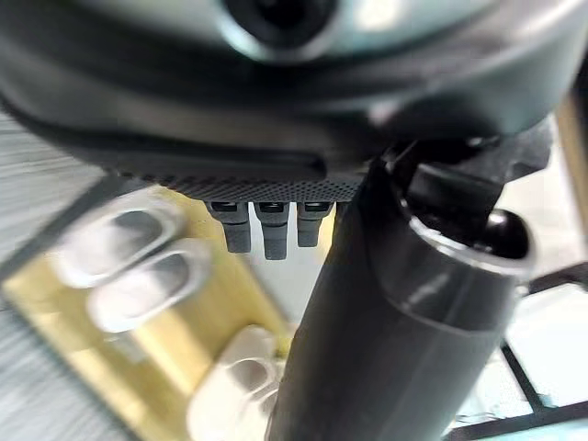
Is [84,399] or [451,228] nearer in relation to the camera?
[451,228]

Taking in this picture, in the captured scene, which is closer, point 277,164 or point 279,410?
point 277,164

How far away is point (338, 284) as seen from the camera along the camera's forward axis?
0.08 metres

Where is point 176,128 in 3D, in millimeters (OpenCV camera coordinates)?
(-25, -20, 54)

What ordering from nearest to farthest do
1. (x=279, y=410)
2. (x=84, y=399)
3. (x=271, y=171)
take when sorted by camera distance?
(x=271, y=171) → (x=279, y=410) → (x=84, y=399)

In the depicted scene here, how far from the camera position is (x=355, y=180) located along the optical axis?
0.260ft

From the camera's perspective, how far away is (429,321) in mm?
62

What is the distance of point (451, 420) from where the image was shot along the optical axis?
0.253 feet

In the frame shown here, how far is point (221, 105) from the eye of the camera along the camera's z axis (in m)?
0.05

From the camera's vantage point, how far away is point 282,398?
0.321 ft

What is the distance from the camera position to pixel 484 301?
2.33 inches

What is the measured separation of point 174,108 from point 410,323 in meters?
0.07

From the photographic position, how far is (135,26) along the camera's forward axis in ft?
0.13

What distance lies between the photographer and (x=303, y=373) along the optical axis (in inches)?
3.41

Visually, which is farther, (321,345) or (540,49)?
(321,345)

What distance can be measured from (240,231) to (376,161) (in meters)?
0.09

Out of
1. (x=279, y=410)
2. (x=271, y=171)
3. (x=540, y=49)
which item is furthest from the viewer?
(x=279, y=410)

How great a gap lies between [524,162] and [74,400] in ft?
2.73

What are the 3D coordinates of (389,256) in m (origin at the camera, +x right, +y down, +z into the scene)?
(0.019, 0.006, 0.063)

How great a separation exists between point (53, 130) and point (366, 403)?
0.09 meters

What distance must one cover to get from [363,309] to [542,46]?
0.06 m

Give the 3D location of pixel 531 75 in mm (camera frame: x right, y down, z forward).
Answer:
(38, -27, 47)

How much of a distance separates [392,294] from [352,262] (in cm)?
1.3
